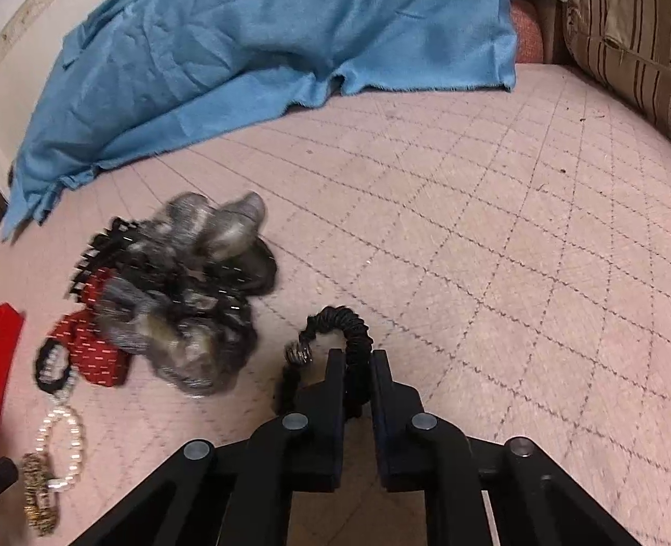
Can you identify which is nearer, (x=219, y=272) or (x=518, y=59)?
(x=219, y=272)

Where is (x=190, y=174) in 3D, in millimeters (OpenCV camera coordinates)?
(-153, -102, 299)

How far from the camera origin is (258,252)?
156 millimetres

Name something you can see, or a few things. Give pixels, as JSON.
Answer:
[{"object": "black coiled hair tie", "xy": [337, 320]}]

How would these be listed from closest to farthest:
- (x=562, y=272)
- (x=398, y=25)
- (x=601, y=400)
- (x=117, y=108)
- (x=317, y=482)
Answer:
1. (x=317, y=482)
2. (x=601, y=400)
3. (x=562, y=272)
4. (x=398, y=25)
5. (x=117, y=108)

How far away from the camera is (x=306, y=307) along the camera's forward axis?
0.572 ft

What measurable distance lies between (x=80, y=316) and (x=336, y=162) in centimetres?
23.3

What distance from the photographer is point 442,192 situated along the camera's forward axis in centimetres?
20.3

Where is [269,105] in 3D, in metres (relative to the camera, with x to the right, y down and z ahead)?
(-0.085, -0.208, 0.355)

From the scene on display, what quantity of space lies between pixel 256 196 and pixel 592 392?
0.19 m

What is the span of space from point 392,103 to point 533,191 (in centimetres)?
18.7

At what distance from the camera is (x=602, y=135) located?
20.9 centimetres

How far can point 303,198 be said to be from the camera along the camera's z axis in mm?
232

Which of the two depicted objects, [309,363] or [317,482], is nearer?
[317,482]

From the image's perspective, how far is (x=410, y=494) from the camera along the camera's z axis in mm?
104

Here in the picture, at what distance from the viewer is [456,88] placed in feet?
0.98

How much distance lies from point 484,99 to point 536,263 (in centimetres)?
22.3

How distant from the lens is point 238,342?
6.04 inches
